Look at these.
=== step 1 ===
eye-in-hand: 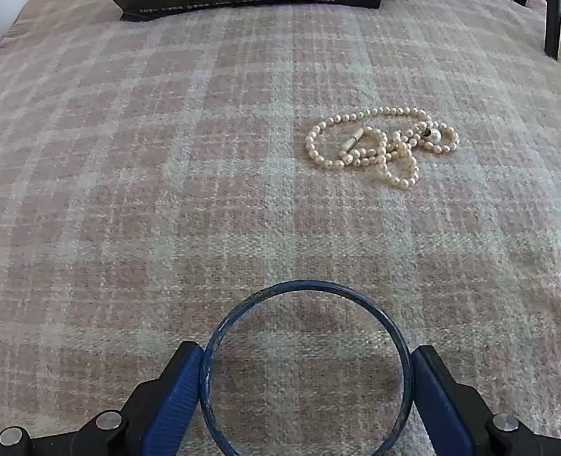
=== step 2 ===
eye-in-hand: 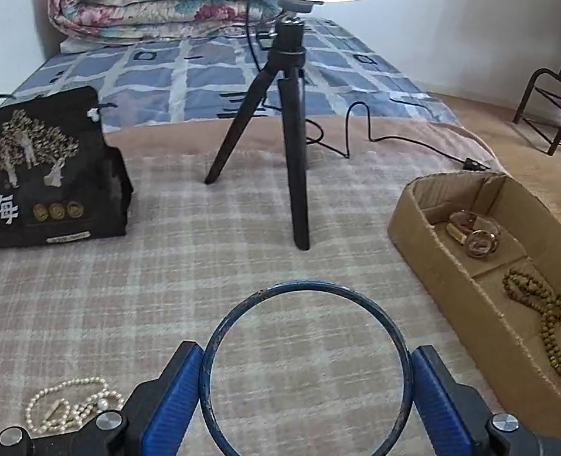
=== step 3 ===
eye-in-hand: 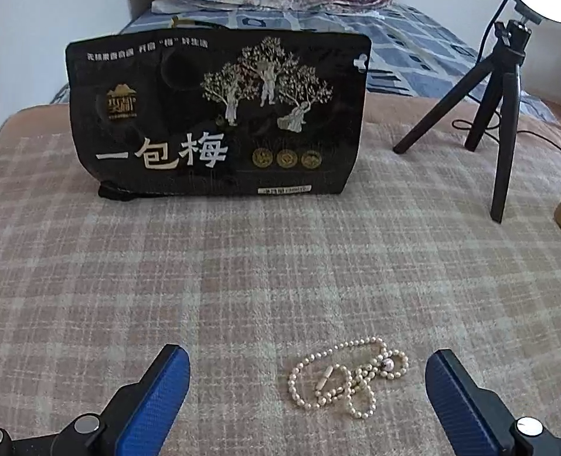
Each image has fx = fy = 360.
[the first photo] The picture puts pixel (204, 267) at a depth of 138 mm.
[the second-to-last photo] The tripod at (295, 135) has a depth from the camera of 303 mm.
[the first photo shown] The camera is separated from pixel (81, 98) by 203 mm.
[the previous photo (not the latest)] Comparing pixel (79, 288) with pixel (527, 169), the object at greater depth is pixel (527, 169).
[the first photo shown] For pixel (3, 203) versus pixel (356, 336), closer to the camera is pixel (356, 336).
